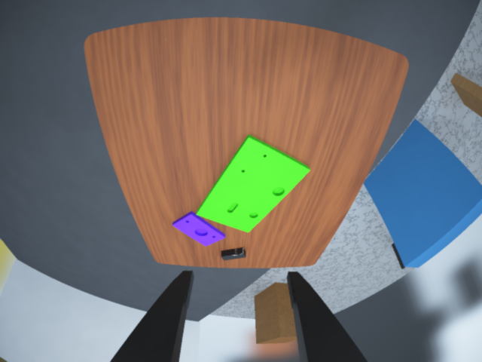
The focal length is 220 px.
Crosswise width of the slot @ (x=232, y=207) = 1.1 cm
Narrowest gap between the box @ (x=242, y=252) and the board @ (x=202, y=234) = 4.4 cm
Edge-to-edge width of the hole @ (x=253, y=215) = 1.6 cm
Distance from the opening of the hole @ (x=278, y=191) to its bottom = 0.7 cm
